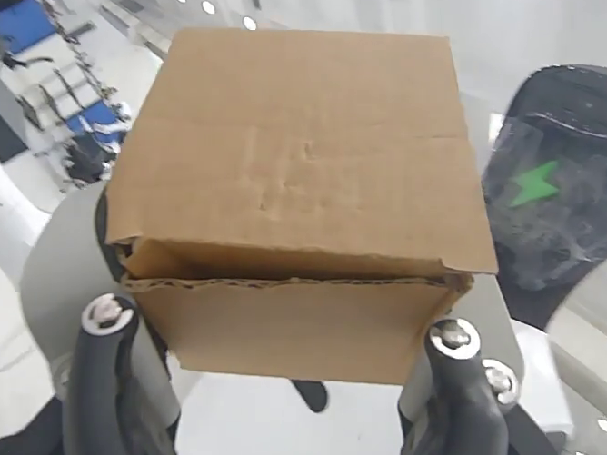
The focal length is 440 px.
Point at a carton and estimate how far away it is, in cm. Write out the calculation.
Location: (299, 168)
Endpoints: (106, 194), (485, 214)
Size in pixels = sqrt((485 - 106)**2 + (214 - 194)**2) = 380 px
Actual size ~ 7.6 cm
Depth = focal length * actual size / size in pixels = 440 * 7.6 / 380 = 8.8 cm
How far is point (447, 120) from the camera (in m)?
0.104
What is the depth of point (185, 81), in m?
0.111
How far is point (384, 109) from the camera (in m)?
0.106
